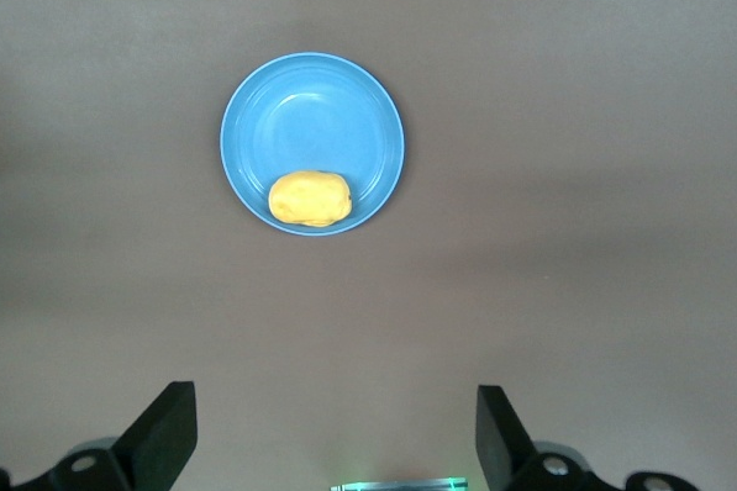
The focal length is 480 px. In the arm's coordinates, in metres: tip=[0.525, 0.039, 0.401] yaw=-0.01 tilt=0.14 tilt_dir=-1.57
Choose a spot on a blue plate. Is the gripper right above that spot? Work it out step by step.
Blue plate: at (310, 110)
Going straight down, the gripper lands at: (357, 185)
Offset right in the picture: about -0.051 m
Offset up in the picture: about 0.083 m
Picture right, in the arm's axes = (cos(yaw), sin(yaw)) = (cos(-0.01), sin(-0.01)) = (1.000, -0.010)
Picture up, in the arm's axes = (-sin(yaw), cos(yaw)) = (0.010, 1.000)
Move = offset right * picture right + offset up * picture up = -0.051 * (1.000, -0.010) + 0.083 * (0.010, 1.000) = (-0.050, 0.084) m
Goal = tip + move = (0.525, 0.039) + (-0.050, 0.084) = (0.475, 0.123) m
Length of the move = sqrt((-0.050)^2 + 0.084^2) = 0.098 m
Lined up (within 0.02 m)? 0.098 >= 0.02, so no
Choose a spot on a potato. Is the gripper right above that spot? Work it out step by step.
Potato: at (312, 199)
Going straight down, the gripper lands at: (357, 185)
Offset right in the picture: about -0.047 m
Offset up in the picture: about -0.006 m
Picture right, in the arm's axes = (cos(yaw), sin(yaw)) = (cos(-0.01), sin(-0.01)) = (1.000, -0.010)
Picture up, in the arm's axes = (-sin(yaw), cos(yaw)) = (0.010, 1.000)
Move = offset right * picture right + offset up * picture up = -0.047 * (1.000, -0.010) + (-0.006) * (0.010, 1.000) = (-0.047, -0.006) m
Goal = tip + move = (0.525, 0.039) + (-0.047, -0.006) = (0.478, 0.033) m
Length of the move = sqrt((-0.047)^2 + (-0.006)^2) = 0.047 m
Lined up (within 0.02 m)? 0.047 >= 0.02, so no
